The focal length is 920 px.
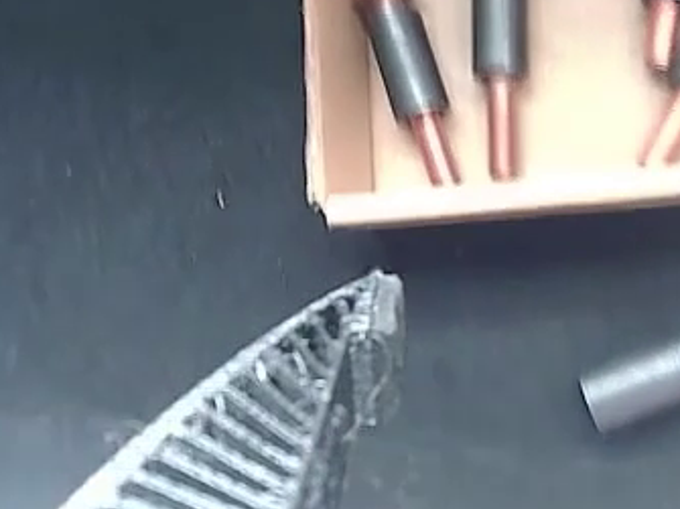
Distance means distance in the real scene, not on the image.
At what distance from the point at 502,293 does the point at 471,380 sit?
0.029 m

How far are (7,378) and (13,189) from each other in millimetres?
69

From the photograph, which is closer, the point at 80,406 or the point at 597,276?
the point at 597,276

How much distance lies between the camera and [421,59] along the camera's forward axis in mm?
278

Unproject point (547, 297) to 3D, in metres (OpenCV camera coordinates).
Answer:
(0.064, 0.013, 0.284)

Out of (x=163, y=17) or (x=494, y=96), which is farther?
(x=163, y=17)

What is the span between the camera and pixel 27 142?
35.7cm

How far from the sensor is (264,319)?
318 mm

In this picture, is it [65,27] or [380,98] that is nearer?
[380,98]

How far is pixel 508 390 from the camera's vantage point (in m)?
0.287

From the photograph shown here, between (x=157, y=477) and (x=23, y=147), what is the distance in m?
0.287

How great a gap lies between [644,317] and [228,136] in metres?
0.153

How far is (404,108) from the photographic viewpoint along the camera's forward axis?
279 mm

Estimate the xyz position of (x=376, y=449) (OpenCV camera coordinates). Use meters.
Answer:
(0.012, 0.062, 0.303)

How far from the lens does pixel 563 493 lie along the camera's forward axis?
280mm

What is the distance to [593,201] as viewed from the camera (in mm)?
238

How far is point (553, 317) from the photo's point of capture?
28.3 centimetres

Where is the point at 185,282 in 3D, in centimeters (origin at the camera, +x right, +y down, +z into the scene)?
(-5.3, 0.9, 33.0)

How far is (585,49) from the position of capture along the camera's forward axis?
0.914 ft

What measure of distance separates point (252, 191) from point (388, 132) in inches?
2.16

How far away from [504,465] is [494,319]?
0.145ft
